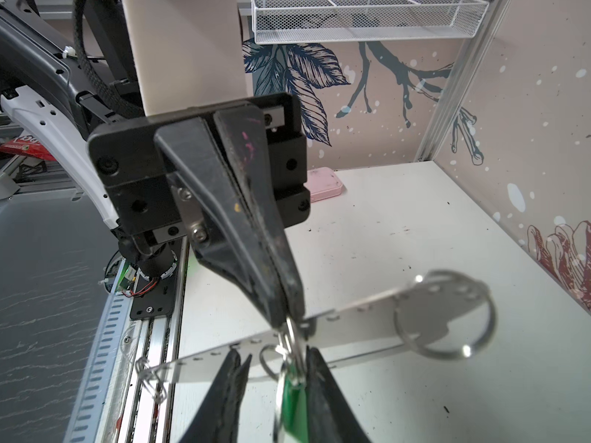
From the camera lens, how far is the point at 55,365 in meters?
0.358

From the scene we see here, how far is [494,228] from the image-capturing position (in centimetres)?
61.5

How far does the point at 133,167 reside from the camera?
9.7 cm

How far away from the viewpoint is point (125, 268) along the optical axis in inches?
18.63

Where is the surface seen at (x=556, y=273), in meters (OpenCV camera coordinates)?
(0.527, 0.098, 0.558)

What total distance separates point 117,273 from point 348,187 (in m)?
0.573

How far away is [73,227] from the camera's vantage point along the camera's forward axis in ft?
1.763

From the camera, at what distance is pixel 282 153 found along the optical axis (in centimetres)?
13.4

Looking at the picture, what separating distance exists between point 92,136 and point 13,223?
747 millimetres

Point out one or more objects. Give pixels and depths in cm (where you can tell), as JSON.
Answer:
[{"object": "keyring", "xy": [291, 353]}, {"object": "green tag", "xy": [290, 391]}, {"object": "white worktop", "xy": [419, 230], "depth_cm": 59.7}]

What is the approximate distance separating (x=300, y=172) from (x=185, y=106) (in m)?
0.068

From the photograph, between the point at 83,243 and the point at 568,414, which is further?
the point at 83,243

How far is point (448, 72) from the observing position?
694mm

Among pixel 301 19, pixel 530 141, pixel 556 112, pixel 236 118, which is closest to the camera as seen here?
pixel 236 118

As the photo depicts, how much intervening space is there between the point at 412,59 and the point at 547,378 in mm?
653

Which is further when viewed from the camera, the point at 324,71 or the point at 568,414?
the point at 324,71

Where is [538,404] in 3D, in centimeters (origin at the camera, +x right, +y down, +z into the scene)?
(33.8, 24.1, 38.6)

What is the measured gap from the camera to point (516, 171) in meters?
0.611
